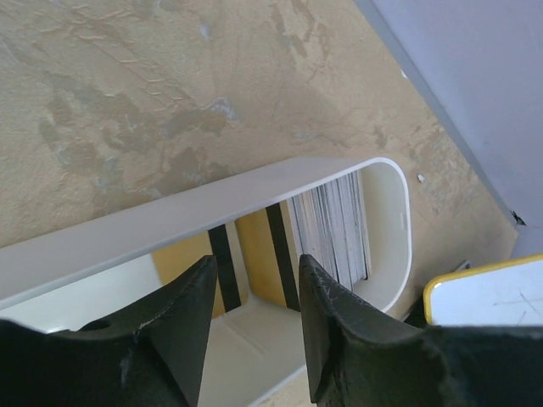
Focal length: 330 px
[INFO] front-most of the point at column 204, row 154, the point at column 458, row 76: The point at column 204, row 154
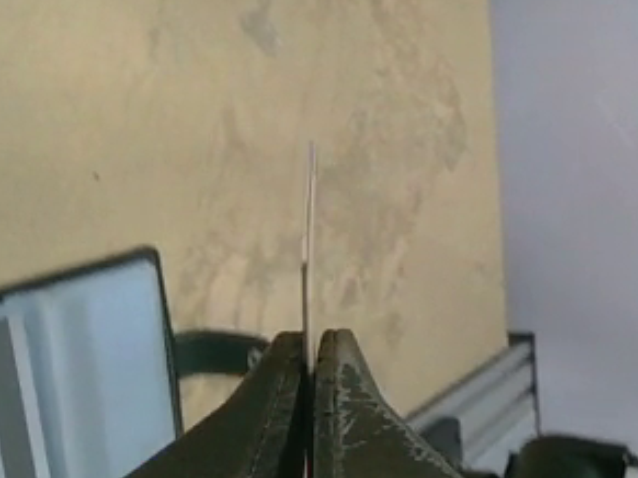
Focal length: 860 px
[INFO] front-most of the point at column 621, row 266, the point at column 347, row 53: The point at column 347, row 53
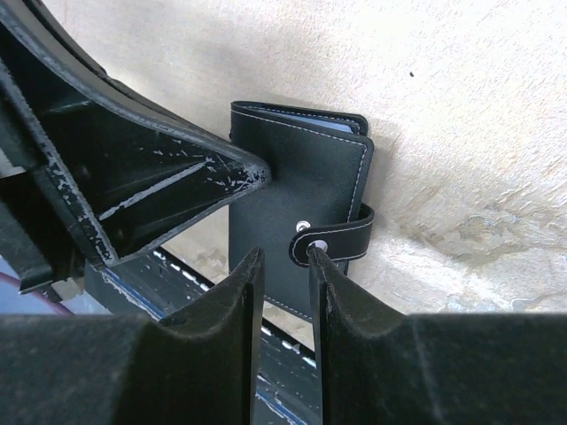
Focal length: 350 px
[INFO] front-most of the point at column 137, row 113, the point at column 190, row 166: The point at column 137, row 113
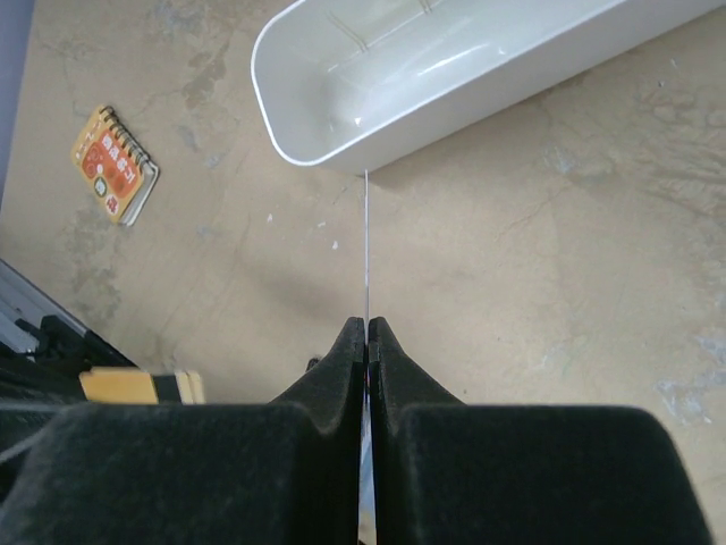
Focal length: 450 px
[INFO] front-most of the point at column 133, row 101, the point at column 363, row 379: The point at column 363, row 379
